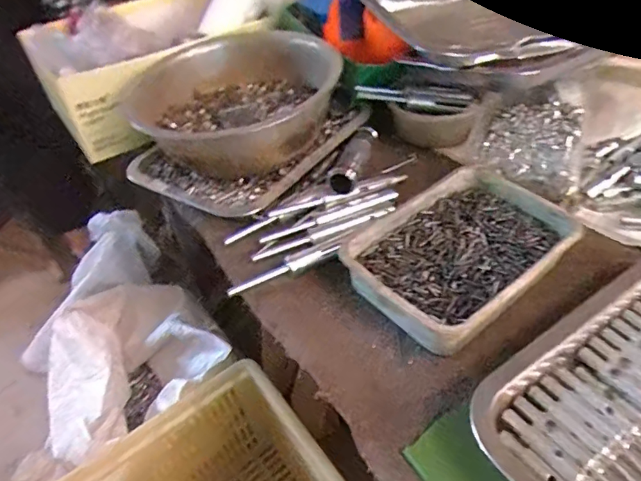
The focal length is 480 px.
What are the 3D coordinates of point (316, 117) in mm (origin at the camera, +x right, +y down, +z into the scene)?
(-4, -124, 486)

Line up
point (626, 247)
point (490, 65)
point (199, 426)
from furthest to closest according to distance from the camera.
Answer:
point (199, 426) > point (490, 65) > point (626, 247)

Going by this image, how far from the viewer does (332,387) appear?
341 mm

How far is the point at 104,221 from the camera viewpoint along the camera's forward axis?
883 millimetres

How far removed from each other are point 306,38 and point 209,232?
0.233 m

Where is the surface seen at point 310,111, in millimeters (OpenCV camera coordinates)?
(-10, -126, 472)

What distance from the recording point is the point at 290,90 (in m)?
0.546

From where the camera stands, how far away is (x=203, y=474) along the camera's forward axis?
0.830m

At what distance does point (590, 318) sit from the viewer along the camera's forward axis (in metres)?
0.332

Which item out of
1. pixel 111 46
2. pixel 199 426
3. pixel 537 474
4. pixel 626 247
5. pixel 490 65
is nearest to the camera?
pixel 537 474

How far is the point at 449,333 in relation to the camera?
1.087ft

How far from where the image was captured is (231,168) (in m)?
0.480

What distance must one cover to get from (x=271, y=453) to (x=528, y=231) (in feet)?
2.090

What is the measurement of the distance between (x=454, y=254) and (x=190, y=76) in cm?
36.0

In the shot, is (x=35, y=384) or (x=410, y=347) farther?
(x=35, y=384)

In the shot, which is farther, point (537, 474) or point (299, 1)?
point (299, 1)

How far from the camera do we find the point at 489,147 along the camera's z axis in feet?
1.648

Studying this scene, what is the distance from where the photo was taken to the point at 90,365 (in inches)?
31.40

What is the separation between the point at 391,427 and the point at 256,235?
22.2 centimetres

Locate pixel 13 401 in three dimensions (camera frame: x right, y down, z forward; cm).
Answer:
(-68.6, 36.0, 107.5)

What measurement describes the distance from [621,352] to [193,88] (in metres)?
0.494

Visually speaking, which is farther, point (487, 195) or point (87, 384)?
point (87, 384)

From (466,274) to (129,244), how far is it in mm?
696
